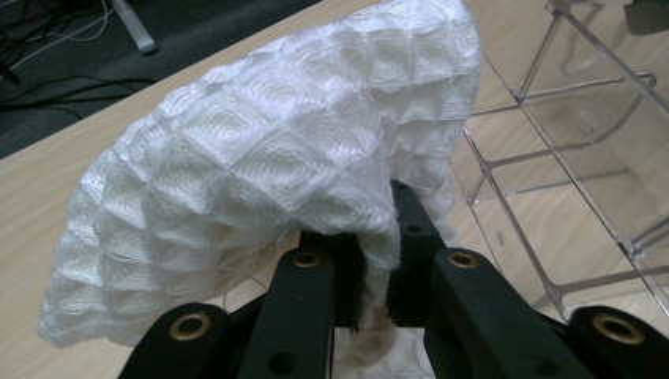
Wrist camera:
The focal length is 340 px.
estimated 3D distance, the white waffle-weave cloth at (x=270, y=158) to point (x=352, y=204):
0.020 metres
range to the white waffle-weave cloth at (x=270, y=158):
0.073 metres
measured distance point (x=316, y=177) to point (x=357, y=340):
0.048 metres
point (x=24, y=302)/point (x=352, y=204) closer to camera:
point (x=352, y=204)
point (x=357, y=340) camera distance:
0.092 metres
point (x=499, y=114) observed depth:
0.285 metres
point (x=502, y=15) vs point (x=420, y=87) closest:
point (x=420, y=87)
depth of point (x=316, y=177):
0.073 metres
